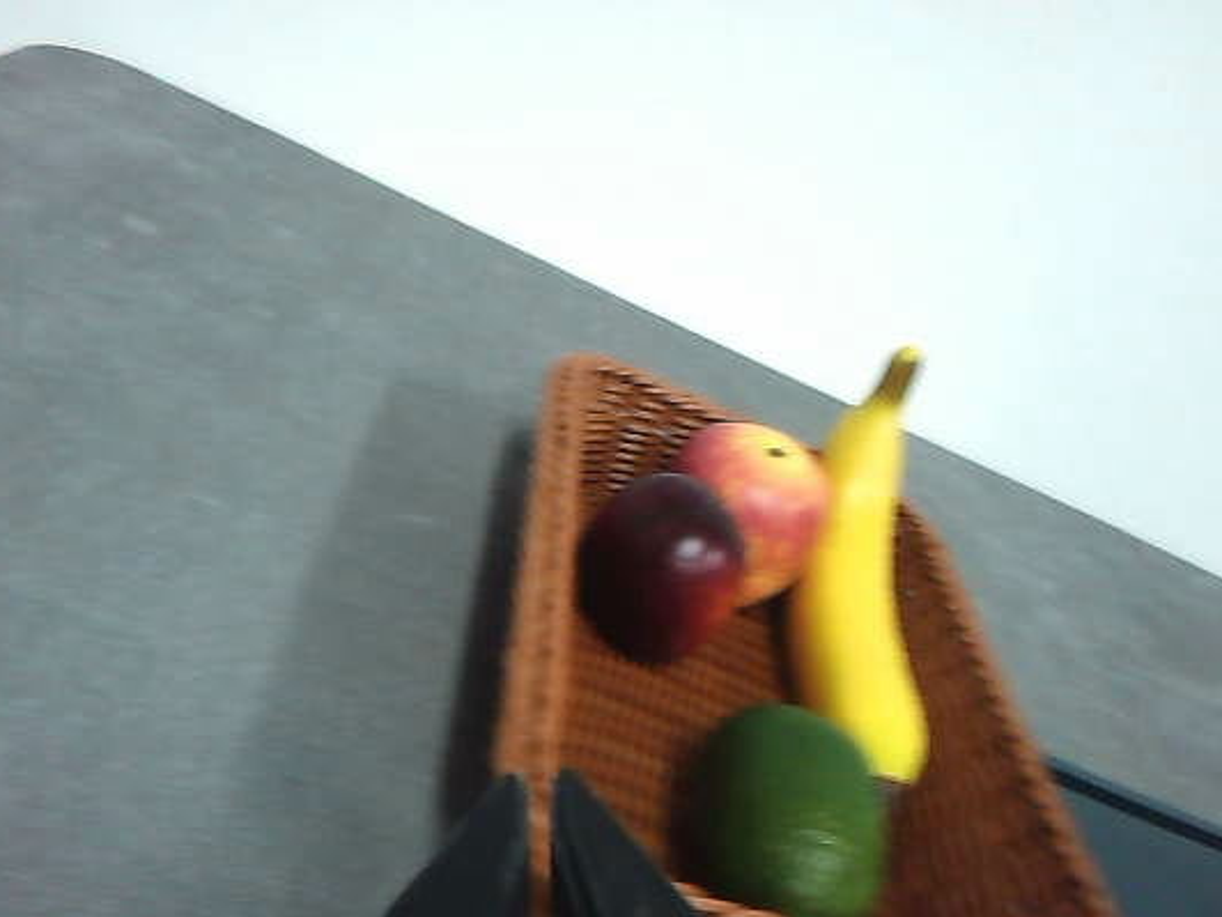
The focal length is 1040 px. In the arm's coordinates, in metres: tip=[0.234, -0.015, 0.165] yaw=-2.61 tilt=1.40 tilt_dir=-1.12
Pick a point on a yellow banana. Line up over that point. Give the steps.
Yellow banana: at (857, 610)
Going straight down, the gripper lands: below the picture
Error right in the picture ≈ 0.168 m
Error up in the picture ≈ 0.241 m
Picture right, in the arm's axes = (cos(yaw), sin(yaw)) = (cos(-2.61), sin(-2.61)) = (-0.862, -0.507)
Picture up, in the arm's axes = (-sin(yaw), cos(yaw)) = (0.507, -0.862)
Move = error right × picture right + error up × picture up = 0.168 × (-0.862, -0.507) + 0.241 × (0.507, -0.862) = (-0.023, -0.293) m
Goal = tip + move = (0.234, -0.015) + (-0.023, -0.293) = (0.211, -0.308) m
Distance to move = √((-0.023)² + (-0.293)²) = 0.294 m
Lined up to begin with (within 0.02 m)? 0.294 ≥ 0.02, so no
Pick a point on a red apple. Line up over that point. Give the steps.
Red apple: at (761, 495)
Going straight down, the gripper lands: below the picture
Error right in the picture ≈ 0.119 m
Error up in the picture ≈ 0.263 m
Picture right, in the arm's axes = (cos(yaw), sin(yaw)) = (cos(-2.61), sin(-2.61)) = (-0.862, -0.507)
Picture up, in the arm's axes = (-sin(yaw), cos(yaw)) = (0.507, -0.862)
Move = error right × picture right + error up × picture up = 0.119 × (-0.862, -0.507) + 0.263 × (0.507, -0.862) = (0.031, -0.287) m
Goal = tip + move = (0.234, -0.015) + (0.031, -0.287) = (0.265, -0.302) m
Distance to move = √(0.031² + (-0.287)²) = 0.289 m
Lined up to begin with (within 0.02 m)? 0.289 ≥ 0.02, so no
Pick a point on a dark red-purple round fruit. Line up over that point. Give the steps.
Dark red-purple round fruit: at (662, 566)
Going straight down, the gripper lands: below the picture
Error right in the picture ≈ 0.079 m
Error up in the picture ≈ 0.213 m
Picture right, in the arm's axes = (cos(yaw), sin(yaw)) = (cos(-2.61), sin(-2.61)) = (-0.862, -0.507)
Picture up, in the arm's axes = (-sin(yaw), cos(yaw)) = (0.507, -0.862)
Move = error right × picture right + error up × picture up = 0.079 × (-0.862, -0.507) + 0.213 × (0.507, -0.862) = (0.040, -0.224) m
Goal = tip + move = (0.234, -0.015) + (0.040, -0.224) = (0.274, -0.239) m
Distance to move = √(0.040² + (-0.224)²) = 0.228 m
Lined up to begin with (within 0.02 m)? 0.228 ≥ 0.02, so no
